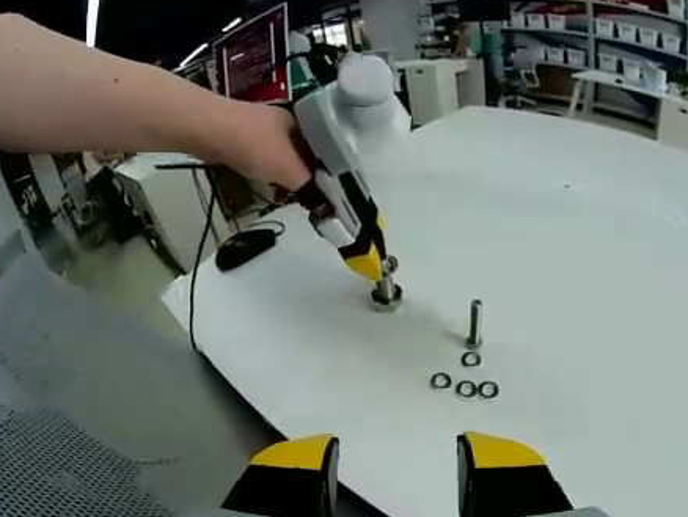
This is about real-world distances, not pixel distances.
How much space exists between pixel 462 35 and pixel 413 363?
13.381ft

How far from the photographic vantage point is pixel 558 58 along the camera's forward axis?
3.278m

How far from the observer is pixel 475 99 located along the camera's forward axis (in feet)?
10.759

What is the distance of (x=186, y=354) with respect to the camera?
0.401 metres

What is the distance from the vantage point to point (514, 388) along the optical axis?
0.816 ft

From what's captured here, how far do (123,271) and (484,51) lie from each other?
429.3 cm

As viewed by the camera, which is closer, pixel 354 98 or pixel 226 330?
pixel 354 98

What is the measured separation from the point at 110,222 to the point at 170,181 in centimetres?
248.9

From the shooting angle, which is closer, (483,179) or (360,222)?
(360,222)

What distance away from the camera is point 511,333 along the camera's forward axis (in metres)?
0.296

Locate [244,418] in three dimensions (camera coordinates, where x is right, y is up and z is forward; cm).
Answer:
(-10.7, -16.1, 30.4)

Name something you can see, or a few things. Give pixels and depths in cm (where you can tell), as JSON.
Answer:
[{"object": "threaded stud", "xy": [473, 324], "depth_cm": 28.1}, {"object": "white round table", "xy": [614, 261], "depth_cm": 33.0}, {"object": "grey mesh chair", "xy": [49, 497]}]

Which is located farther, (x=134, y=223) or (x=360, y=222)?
(x=134, y=223)

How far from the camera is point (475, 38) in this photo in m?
2.976

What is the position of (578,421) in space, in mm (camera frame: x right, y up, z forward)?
(194, -134, 202)

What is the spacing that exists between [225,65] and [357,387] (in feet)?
2.919

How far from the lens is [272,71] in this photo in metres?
0.657

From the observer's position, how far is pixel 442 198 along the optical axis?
0.547m
